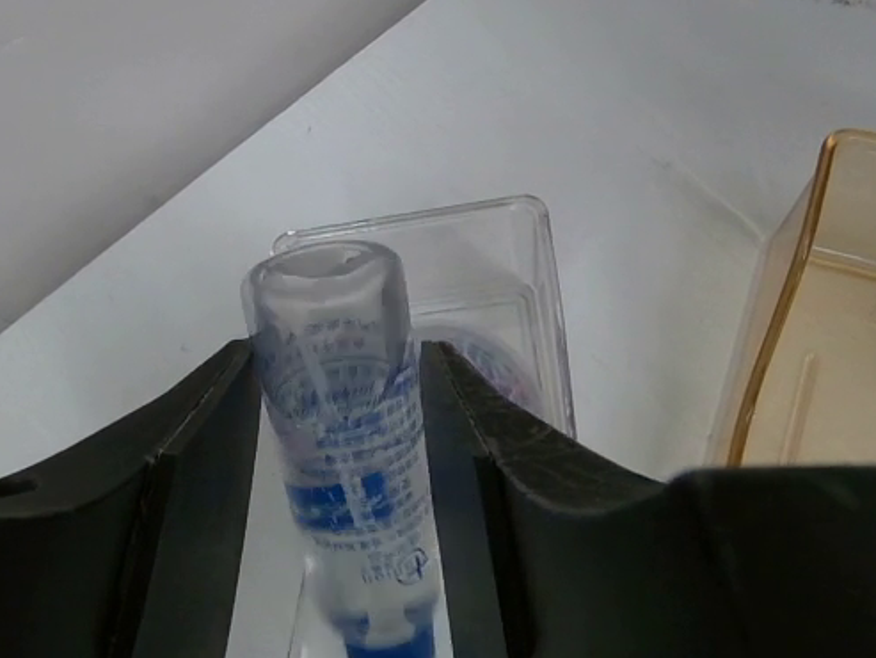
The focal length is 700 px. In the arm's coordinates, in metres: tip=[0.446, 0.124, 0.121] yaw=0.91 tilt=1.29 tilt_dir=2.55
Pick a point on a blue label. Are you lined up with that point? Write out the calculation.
Blue label: pixel (334, 445)
Going straight down, the gripper lands at: (338, 352)
Offset right in the picture ≈ 0.001 m
Offset up in the picture ≈ -0.021 m
Picture right, in the arm's axes = (cos(yaw), sin(yaw)) = (cos(0.91), sin(0.91)) = (0.614, 0.790)
Picture up, in the arm's axes = (-sin(yaw), cos(yaw)) = (-0.790, 0.614)
Move = offset right × picture right + offset up × picture up = 0.001 × (0.614, 0.790) + (-0.021) × (-0.790, 0.614) = (0.017, -0.012) m
Goal = tip + move = (0.446, 0.124) + (0.017, -0.012) = (0.463, 0.112) m
Distance to move = √(0.017² + (-0.012)²) = 0.021 m
Lined up (within 0.02 m)? 0.021 ≥ 0.02, so no
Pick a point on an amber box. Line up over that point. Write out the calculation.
Amber box: pixel (841, 303)
Going straight down, the gripper lands at: (338, 352)
Offset right in the picture ≈ 0.140 m
Offset up in the picture ≈ 0.034 m
Picture right, in the arm's axes = (cos(yaw), sin(yaw)) = (cos(0.91), sin(0.91)) = (0.614, 0.790)
Picture up, in the arm's axes = (-sin(yaw), cos(yaw)) = (-0.790, 0.614)
Move = offset right × picture right + offset up × picture up = 0.140 × (0.614, 0.790) + 0.034 × (-0.790, 0.614) = (0.059, 0.131) m
Goal = tip + move = (0.446, 0.124) + (0.059, 0.131) = (0.505, 0.255) m
Distance to move = √(0.059² + 0.131²) = 0.144 m
Lined up before the move (within 0.02 m)? 0.144 ≥ 0.02, so no
